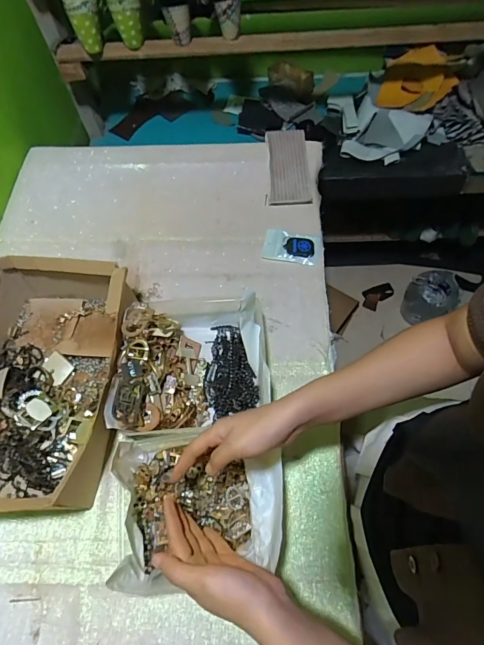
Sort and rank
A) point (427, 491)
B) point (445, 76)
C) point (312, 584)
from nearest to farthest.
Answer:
point (427, 491)
point (312, 584)
point (445, 76)

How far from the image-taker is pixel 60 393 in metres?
0.569

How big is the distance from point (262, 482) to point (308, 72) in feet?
3.416

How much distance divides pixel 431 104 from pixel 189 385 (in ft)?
2.742

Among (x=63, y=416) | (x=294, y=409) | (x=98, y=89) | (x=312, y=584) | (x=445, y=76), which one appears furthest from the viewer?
(x=98, y=89)

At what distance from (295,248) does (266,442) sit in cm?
39.7

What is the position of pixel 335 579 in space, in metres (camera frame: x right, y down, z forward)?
(0.113, 0.310, 0.464)

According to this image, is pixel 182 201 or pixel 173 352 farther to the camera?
pixel 182 201

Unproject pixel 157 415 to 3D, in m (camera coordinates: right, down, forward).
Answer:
(-0.110, 0.120, 0.497)

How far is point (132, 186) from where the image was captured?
0.757 m

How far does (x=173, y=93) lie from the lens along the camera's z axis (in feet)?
3.466

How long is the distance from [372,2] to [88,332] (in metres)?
0.913

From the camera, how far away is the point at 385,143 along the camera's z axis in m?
0.897

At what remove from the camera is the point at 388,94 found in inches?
34.81

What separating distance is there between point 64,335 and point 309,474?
0.423m

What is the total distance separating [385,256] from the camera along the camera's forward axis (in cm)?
142.4

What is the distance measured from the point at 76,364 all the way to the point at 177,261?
0.238 meters

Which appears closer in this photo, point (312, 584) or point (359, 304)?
point (312, 584)

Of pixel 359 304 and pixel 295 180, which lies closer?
pixel 295 180

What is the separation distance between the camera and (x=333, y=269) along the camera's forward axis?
1.466 meters

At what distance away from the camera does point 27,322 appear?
2.064 ft

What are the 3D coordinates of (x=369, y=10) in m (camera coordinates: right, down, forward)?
(0.288, -0.706, 0.869)

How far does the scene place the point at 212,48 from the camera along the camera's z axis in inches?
30.93
